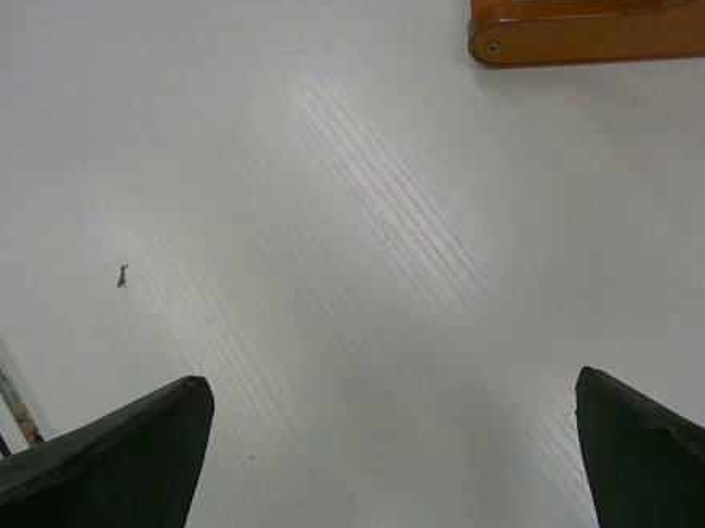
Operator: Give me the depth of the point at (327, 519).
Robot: 28.7 centimetres
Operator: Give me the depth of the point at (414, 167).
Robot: 31.8 centimetres
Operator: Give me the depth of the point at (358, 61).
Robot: 33.7 centimetres
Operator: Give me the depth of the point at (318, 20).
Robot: 34.7 centimetres
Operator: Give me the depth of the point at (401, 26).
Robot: 33.7 centimetres
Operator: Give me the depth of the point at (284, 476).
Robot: 29.6 centimetres
